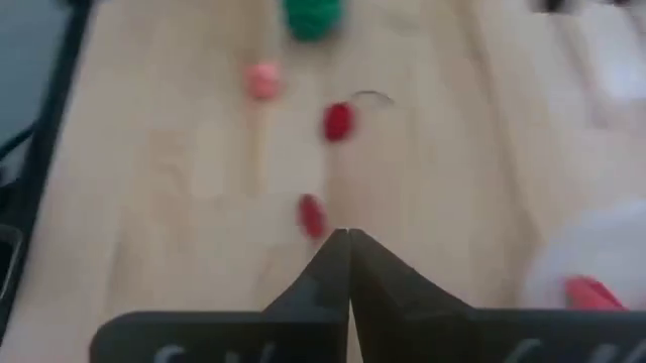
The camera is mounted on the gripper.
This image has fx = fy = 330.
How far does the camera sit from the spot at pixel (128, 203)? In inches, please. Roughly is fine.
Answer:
The spot at pixel (128, 203) sits 9 inches from the camera.
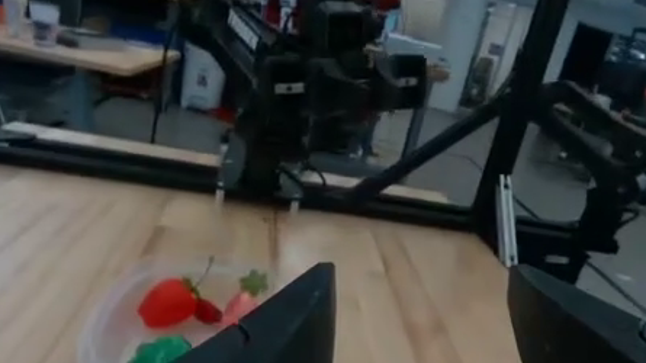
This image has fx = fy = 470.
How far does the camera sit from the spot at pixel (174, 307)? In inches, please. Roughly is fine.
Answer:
The spot at pixel (174, 307) sits 16 inches from the camera.
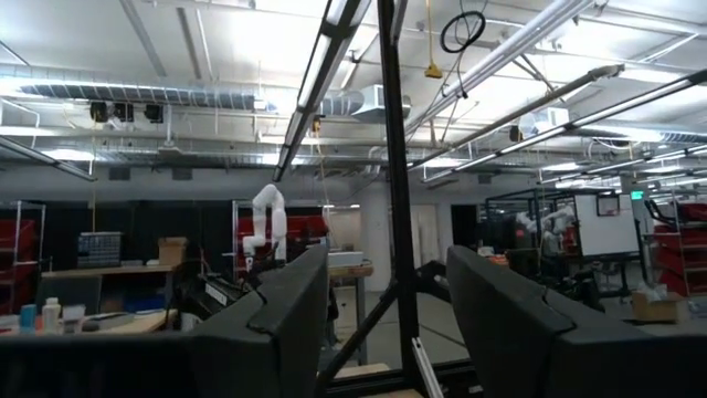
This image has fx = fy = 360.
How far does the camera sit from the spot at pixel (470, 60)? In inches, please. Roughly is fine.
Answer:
The spot at pixel (470, 60) sits 132 inches from the camera.
